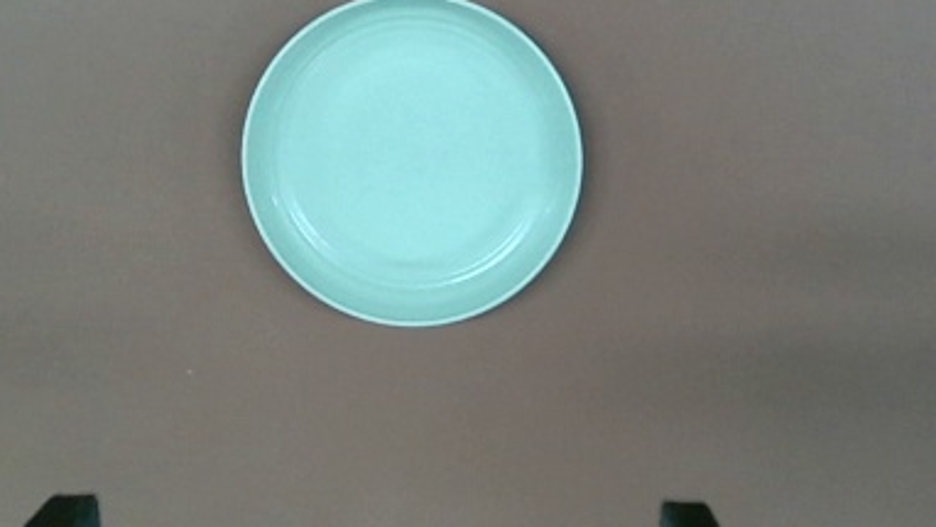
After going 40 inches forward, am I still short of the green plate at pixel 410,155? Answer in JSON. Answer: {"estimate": false}
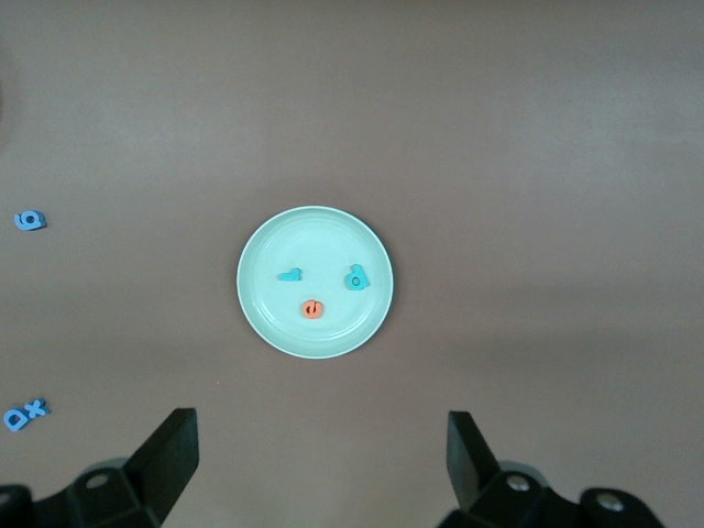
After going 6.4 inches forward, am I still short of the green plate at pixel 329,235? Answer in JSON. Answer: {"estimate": true}
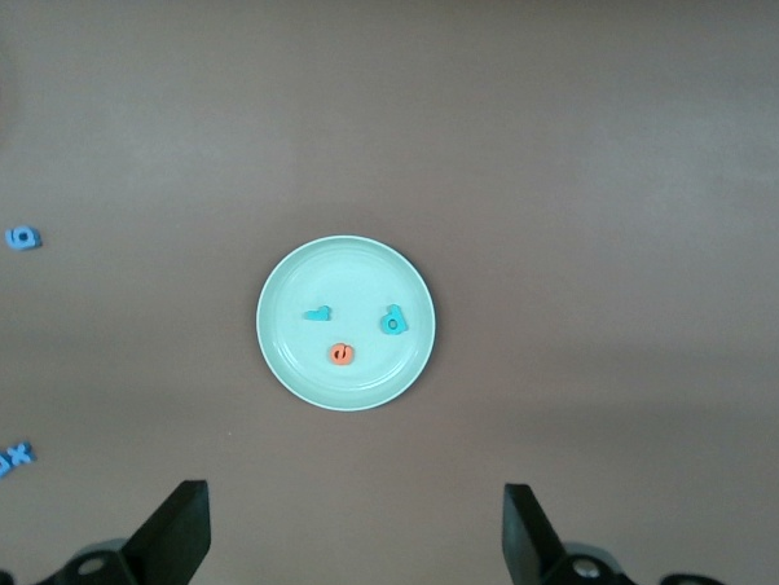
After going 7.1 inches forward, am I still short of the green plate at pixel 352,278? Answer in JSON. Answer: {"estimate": true}
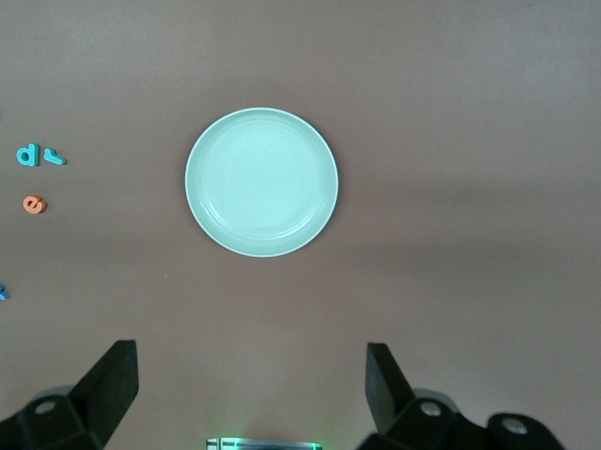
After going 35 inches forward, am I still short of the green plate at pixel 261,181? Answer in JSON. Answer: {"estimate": false}
